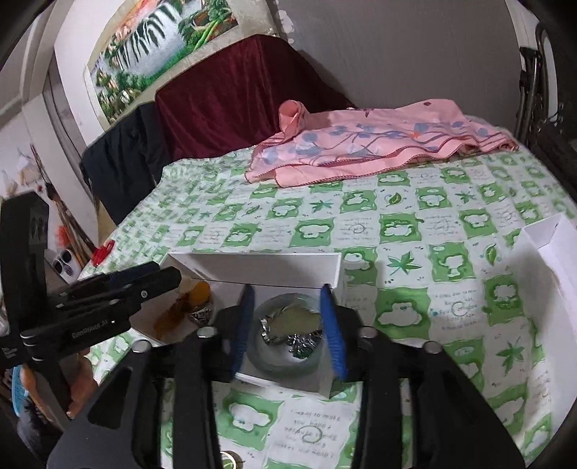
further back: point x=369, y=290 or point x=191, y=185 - point x=191, y=185
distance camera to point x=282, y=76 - 42.3 cm
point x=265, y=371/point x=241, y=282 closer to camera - point x=265, y=371
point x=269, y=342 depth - 15.6 cm
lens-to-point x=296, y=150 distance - 38.9 cm
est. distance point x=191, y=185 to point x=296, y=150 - 26.2 cm
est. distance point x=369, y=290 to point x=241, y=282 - 11.9 cm
